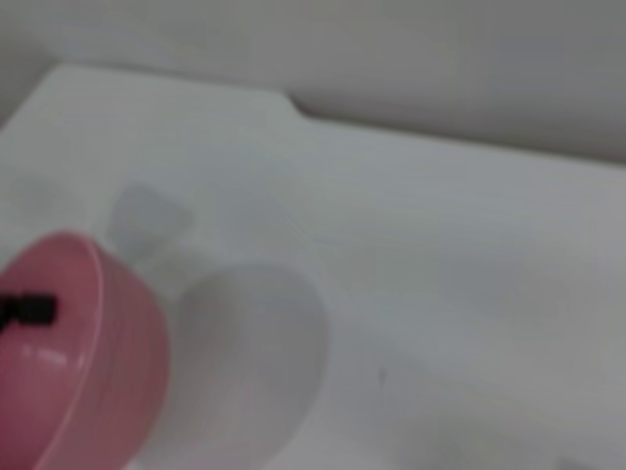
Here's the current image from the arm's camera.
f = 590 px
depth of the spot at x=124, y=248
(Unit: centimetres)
50.3 cm.
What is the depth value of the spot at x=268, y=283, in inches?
17.4 in.
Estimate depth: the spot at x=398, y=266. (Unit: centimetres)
40.8 cm.
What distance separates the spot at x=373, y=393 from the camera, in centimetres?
37.8 cm.
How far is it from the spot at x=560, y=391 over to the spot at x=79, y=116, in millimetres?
537 mm.
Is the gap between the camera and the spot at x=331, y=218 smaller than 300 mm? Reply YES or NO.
NO.
